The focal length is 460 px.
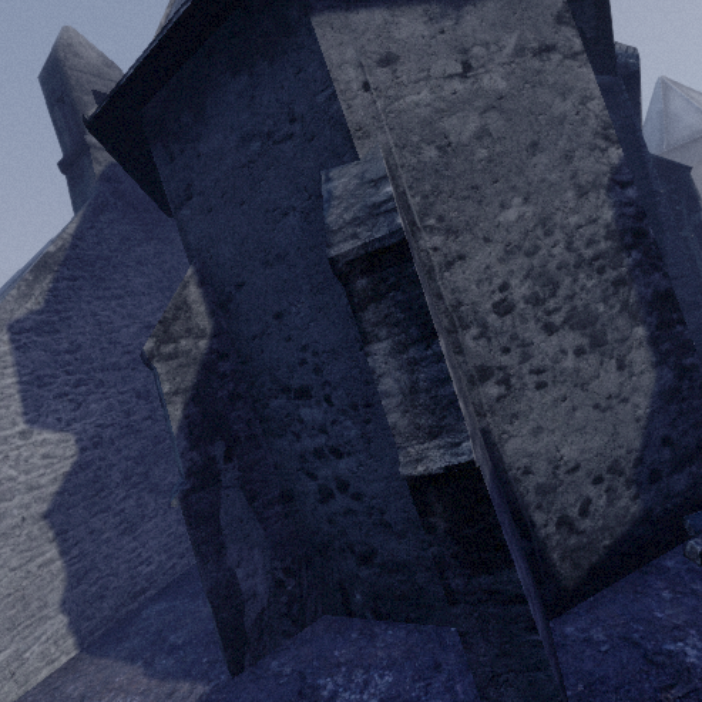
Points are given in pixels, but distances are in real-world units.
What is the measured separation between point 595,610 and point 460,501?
241 centimetres

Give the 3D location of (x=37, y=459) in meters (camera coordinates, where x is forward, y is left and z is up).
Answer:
(7.60, 5.33, -1.83)

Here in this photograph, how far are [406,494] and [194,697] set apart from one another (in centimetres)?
348

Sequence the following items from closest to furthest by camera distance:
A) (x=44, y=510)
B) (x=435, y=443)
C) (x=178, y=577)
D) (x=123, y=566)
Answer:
(x=435, y=443), (x=44, y=510), (x=123, y=566), (x=178, y=577)

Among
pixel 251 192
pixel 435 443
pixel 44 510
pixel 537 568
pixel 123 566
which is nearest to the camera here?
pixel 435 443

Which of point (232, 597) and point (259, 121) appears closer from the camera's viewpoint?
point (259, 121)

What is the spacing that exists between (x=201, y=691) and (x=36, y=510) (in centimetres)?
414

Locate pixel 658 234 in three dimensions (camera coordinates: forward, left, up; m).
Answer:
(10.45, -6.89, 2.65)

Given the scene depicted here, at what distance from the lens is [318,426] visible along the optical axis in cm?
563

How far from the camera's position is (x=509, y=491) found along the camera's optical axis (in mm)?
4820

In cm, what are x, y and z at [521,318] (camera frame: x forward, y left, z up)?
(500, -184, 36)

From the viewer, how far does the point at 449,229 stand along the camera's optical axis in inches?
191

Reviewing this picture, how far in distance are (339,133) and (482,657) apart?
490 cm

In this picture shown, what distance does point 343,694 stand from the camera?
477 centimetres

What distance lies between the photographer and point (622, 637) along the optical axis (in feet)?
14.4

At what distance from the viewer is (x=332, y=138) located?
15.5 ft

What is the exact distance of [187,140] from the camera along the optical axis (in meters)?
5.81

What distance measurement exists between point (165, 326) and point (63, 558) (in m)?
4.88

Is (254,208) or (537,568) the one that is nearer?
(537,568)

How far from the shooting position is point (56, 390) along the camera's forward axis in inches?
319

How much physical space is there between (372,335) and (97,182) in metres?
9.38

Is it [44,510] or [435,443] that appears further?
[44,510]

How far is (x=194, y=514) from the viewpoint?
559 cm
